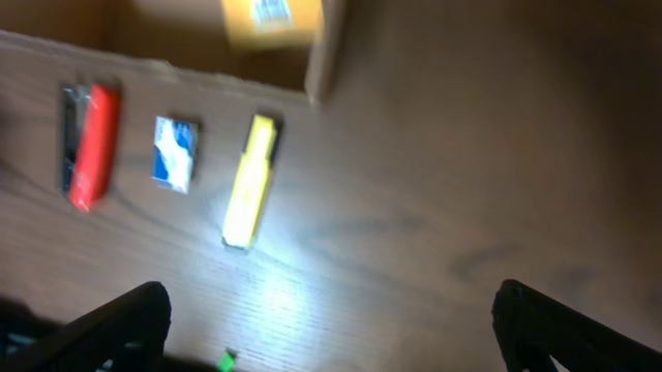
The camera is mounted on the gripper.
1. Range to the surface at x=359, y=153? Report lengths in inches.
about 11.1 inches
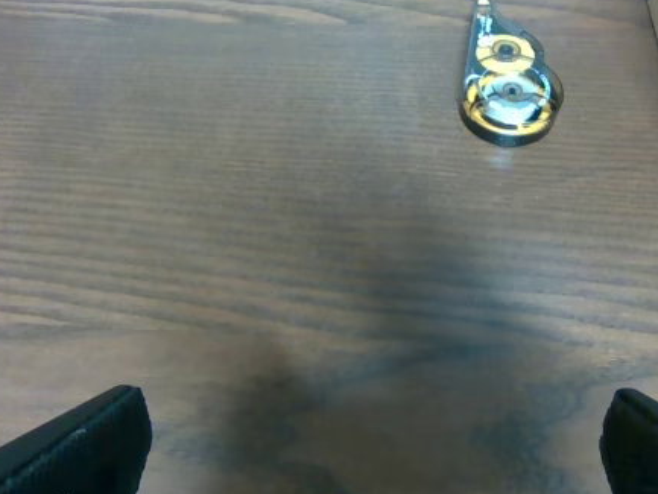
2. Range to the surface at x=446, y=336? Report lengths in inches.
about 7.2 inches
